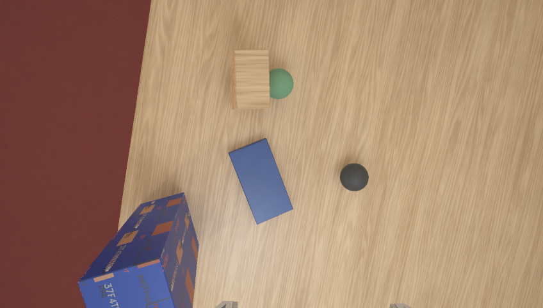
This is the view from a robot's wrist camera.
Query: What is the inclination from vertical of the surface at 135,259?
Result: 0 degrees
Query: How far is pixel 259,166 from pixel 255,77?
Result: 13.5 centimetres
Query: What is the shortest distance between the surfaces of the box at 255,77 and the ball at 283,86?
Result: 0.4 centimetres
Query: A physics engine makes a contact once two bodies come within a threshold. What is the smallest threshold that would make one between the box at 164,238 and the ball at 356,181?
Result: 21.4 centimetres
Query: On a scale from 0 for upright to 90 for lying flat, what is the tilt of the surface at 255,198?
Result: 90 degrees
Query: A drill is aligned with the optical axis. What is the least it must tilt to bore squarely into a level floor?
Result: 12 degrees
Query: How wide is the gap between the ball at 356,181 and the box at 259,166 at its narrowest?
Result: 7.7 centimetres
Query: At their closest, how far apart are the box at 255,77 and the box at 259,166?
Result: 4.0 centimetres
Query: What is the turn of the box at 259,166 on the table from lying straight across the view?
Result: 69 degrees
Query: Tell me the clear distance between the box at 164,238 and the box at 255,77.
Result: 12.9 centimetres
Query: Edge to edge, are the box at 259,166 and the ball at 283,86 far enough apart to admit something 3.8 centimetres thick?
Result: yes
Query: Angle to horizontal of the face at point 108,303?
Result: 0 degrees
